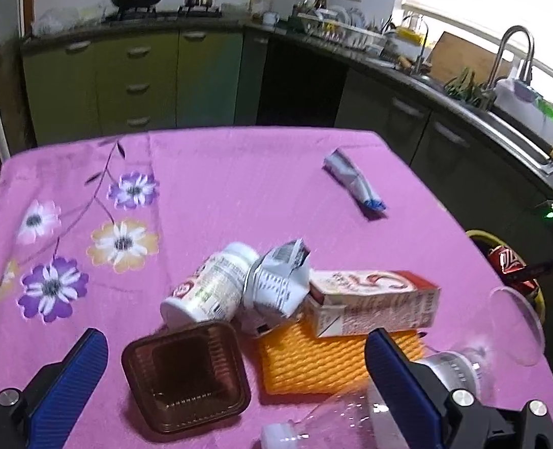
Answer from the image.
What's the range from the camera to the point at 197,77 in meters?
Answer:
~1.67 metres.
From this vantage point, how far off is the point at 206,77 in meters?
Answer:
~1.70 metres.
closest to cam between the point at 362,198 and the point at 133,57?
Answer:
The point at 362,198.
